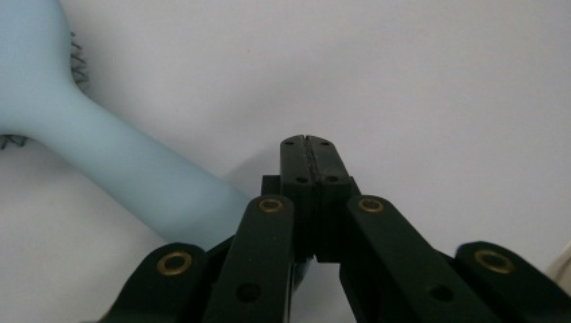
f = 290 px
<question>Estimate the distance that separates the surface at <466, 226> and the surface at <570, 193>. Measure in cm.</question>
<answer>5.6 cm</answer>
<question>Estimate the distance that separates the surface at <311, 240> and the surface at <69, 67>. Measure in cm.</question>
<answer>10.3 cm</answer>
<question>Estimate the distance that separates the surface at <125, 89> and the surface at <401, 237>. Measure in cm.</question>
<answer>12.6 cm</answer>
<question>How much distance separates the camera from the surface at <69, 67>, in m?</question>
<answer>0.103 m</answer>
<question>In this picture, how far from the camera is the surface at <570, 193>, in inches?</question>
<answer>5.3 in</answer>
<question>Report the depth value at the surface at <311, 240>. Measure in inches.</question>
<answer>3.2 in</answer>
